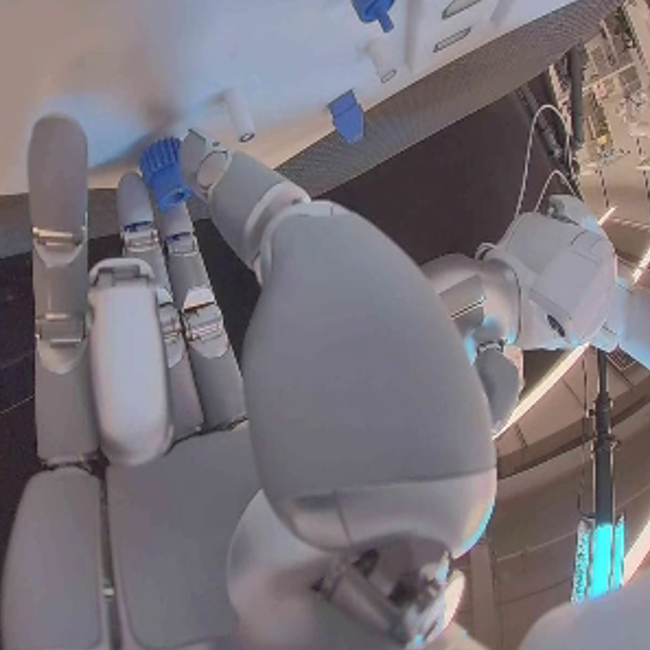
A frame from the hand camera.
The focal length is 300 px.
Q: How far off is the spot at [204, 84] from whoever took this picture (inches)? Tell me briefly.
A: The distance from the camera to the spot at [204, 84] is 3.6 in.
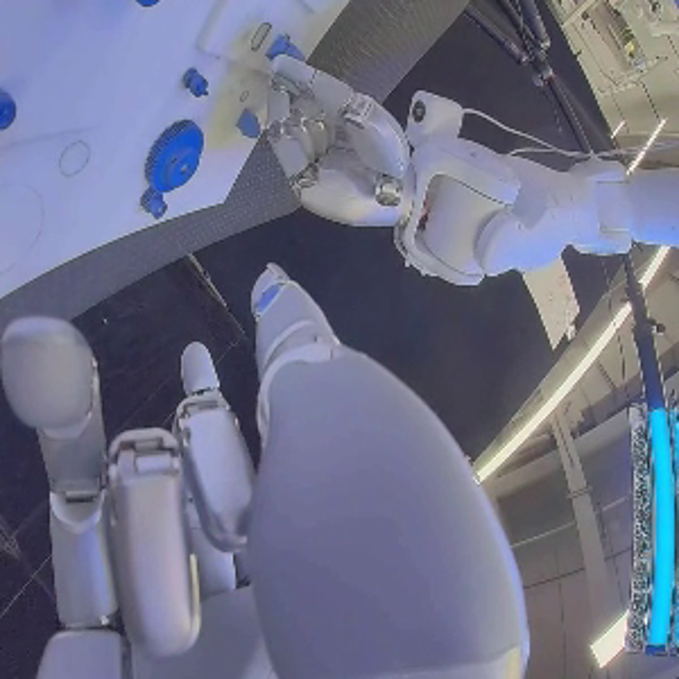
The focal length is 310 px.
Q: How far off is the spot at [327, 286] from whoever took this picture (inches)? Tell me briefly.
A: The distance from the camera to the spot at [327, 286] is 44.3 in.
